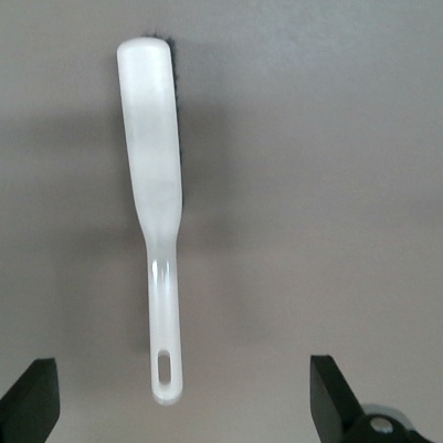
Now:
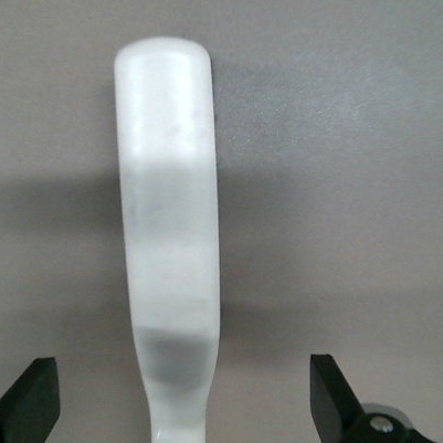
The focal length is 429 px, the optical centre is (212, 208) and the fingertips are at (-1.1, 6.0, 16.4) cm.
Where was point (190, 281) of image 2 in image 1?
[164, 171]
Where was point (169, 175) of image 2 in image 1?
[150, 114]
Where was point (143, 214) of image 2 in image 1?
[137, 136]
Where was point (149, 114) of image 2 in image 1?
[138, 81]
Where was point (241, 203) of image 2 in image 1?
[197, 129]
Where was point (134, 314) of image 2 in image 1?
[134, 191]
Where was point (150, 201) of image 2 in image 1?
[141, 129]
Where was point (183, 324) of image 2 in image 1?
[160, 195]
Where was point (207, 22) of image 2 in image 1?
[171, 15]
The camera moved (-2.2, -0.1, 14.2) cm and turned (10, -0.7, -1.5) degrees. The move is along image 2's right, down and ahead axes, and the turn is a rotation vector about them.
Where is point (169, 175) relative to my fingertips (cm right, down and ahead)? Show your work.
Same point in image 1: (150, 114)
Lens distortion: small
Without the rotation = (150, 114) rotated by (-10, 0.7, 1.5) degrees = (158, 189)
Parallax in y = 189 - 175 = 14 px
Pixels from centre = 189 - 208 = -19 px
Depth = (focal length · move down - pixels from centre · move ahead) / parallax = (429 · (-0.1) - (-19) · 14.2) / 14 = (-42.9 - (-269.8)) / 14 = 226.9 / 14 = 16.2 cm
Right of the camera = (x - centre x) · depth / focal length = (169 - 212) · 16.2 / 429 = -1.6 cm
Down from the camera = (y - centre y) · depth / focal length = (175 - 208) · 16.2 / 429 = -1.2 cm
From the fingertips = (right, down, depth) - fingertips = (-1.6, -1.2, 16.2) - (-1.1, 6.0, 16.4) = (-0.5, -7.2, -0.2) cm
Between the fingers? no
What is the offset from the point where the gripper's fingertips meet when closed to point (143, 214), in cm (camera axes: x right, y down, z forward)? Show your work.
Same point in image 1: (137, 136)
Lens distortion: small
Without the rotation = (137, 136) rotated by (-10, 0.7, 1.5) degrees = (144, 210)
Parallax in y = 210 - 214 = -4 px, too small to triangulate
Depth by eye ≈ 16.7 cm
Right of the camera = (x - centre x) · depth / focal length = (143 - 212) · 16.7 / 429 = -2.7 cm
Down from the camera = (y - centre y) · depth / focal length = (214 - 208) · 16.7 / 429 = 0.2 cm
From the fingertips = (right, down, depth) - fingertips = (-2.7, 0.2, 16.7) - (-1.1, 6.0, 16.4) = (-1.6, -5.8, 0.3) cm
Between the fingers? no
